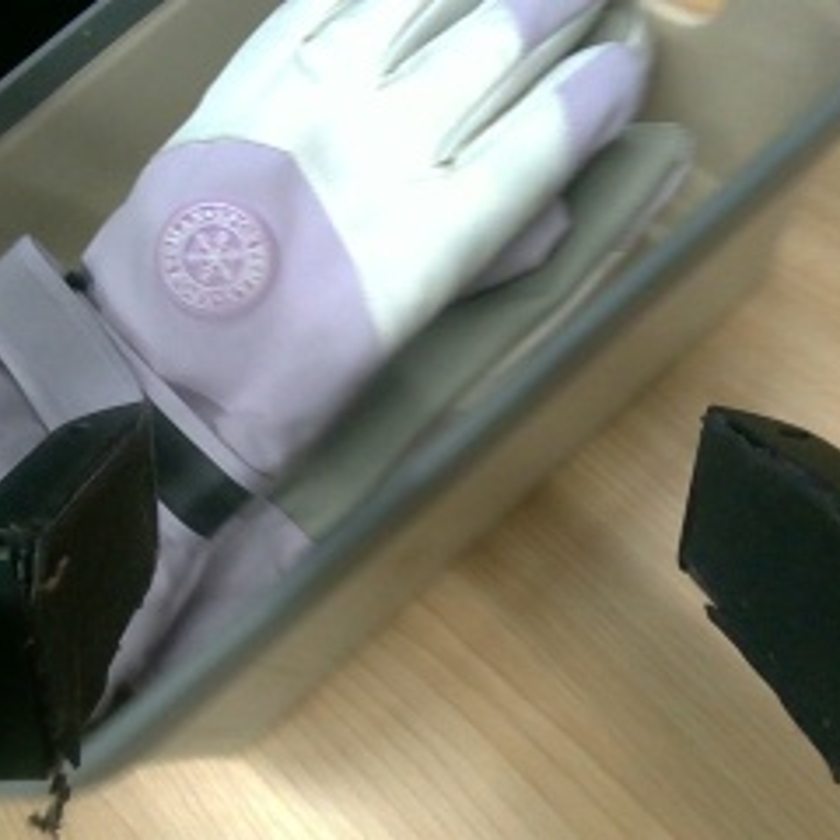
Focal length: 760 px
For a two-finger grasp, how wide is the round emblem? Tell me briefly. 2.9 centimetres or so.
